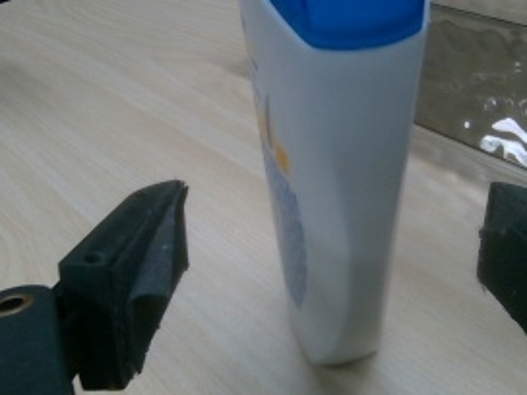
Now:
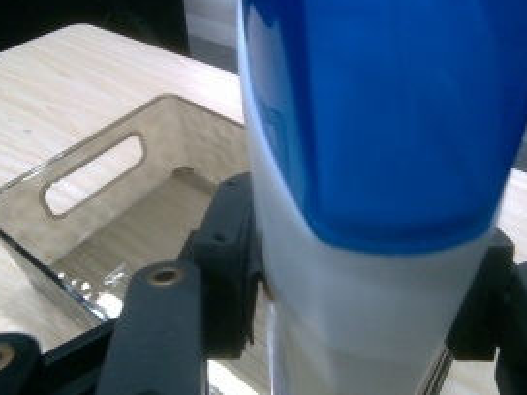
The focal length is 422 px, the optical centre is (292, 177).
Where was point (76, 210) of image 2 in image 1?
hidden
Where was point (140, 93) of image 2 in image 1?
out of view
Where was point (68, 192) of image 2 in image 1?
hidden
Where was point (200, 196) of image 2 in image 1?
hidden
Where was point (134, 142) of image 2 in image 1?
out of view
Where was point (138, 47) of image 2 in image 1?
out of view
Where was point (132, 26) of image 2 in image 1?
out of view
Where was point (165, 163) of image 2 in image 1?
out of view
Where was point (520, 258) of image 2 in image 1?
out of view
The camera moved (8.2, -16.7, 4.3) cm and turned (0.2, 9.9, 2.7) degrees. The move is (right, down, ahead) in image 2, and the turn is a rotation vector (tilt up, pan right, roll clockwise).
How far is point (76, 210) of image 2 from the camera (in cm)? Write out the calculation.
In image 1: hidden, so can't triangulate
Estimated depth ≈ 30.1 cm
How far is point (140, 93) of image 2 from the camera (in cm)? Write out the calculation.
In image 1: out of view, so can't triangulate
Estimated depth ≈ 47.1 cm
